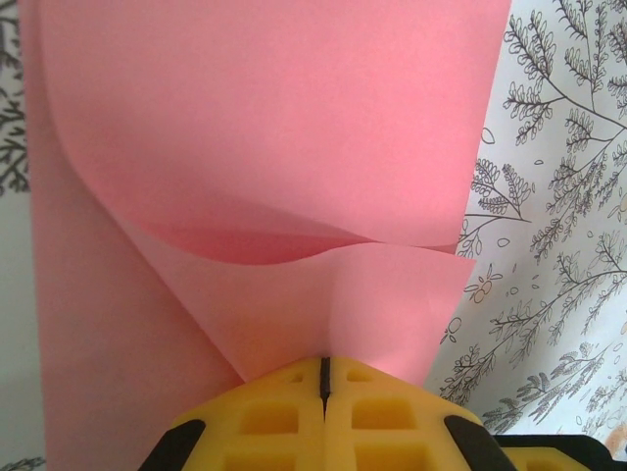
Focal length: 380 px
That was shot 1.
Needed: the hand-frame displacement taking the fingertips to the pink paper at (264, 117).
Left: 1.1 centimeters, up: 6.1 centimeters, forward: 0.3 centimeters.
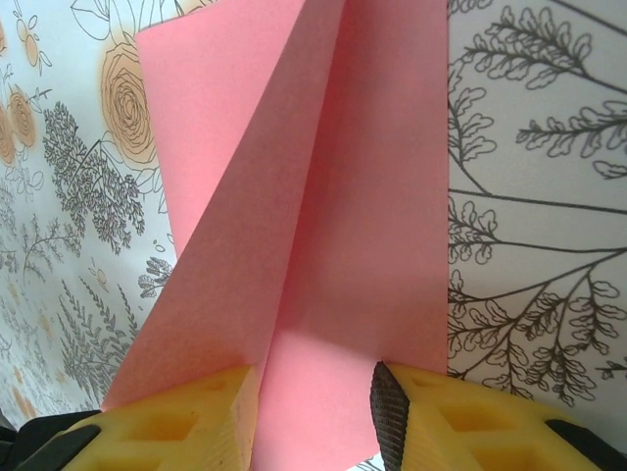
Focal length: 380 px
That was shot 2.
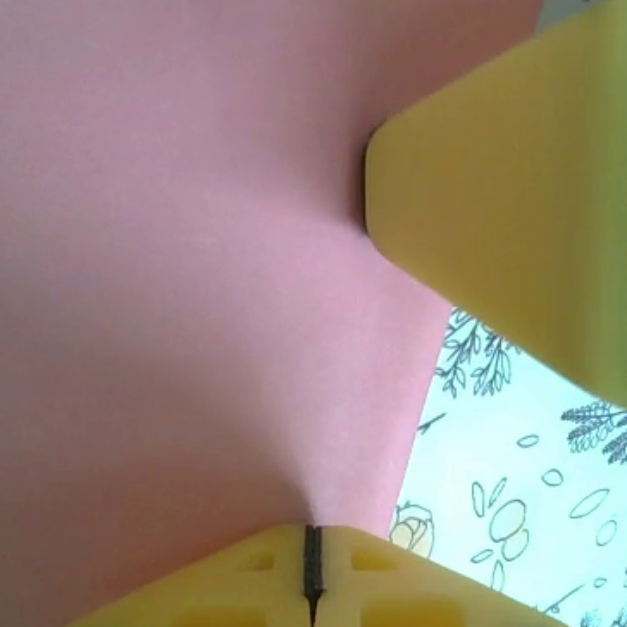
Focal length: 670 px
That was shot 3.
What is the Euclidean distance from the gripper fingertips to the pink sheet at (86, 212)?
~5.7 centimeters.
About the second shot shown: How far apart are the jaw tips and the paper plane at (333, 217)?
~4.0 centimeters.
